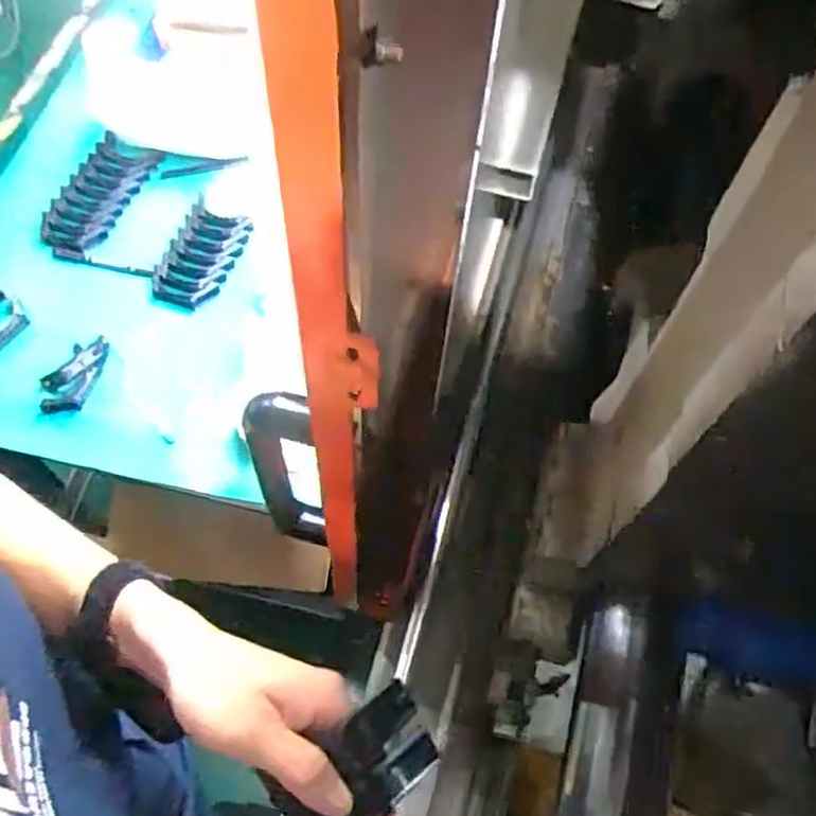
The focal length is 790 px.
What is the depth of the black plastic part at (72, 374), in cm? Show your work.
Endpoints: (41, 412), (109, 345)
Physical size: about 11.6 cm
Apparent size = sqrt((109 - 41)^2 + (412 - 345)^2) = 95 px
Distance from the camera = focal length * physical size / apparent size = 790 * 11.6 / 95 = 96.5 cm
